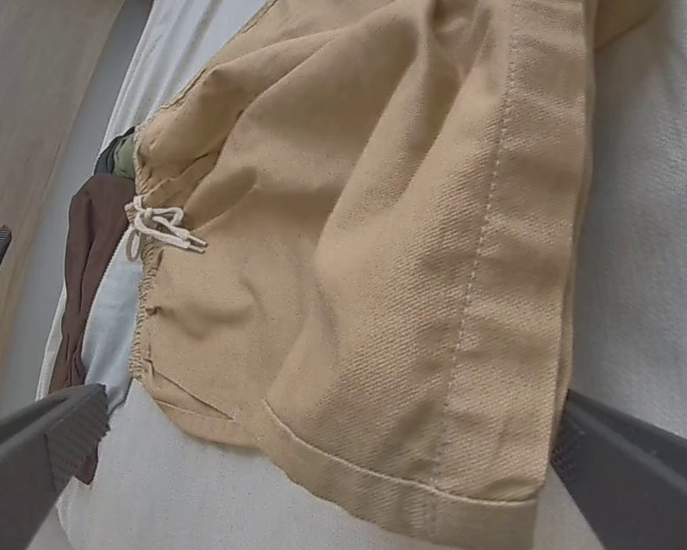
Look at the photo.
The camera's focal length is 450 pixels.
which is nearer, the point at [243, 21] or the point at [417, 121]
That would be the point at [417, 121].
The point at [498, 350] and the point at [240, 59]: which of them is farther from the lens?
My answer is the point at [240, 59].
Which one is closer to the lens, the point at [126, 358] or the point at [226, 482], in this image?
Pretty sure it's the point at [226, 482].
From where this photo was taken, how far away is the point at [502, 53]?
Roughly 0.096 m.
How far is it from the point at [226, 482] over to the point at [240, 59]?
About 0.273 m apart.
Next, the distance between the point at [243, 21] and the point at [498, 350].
The distance is about 0.483 m.
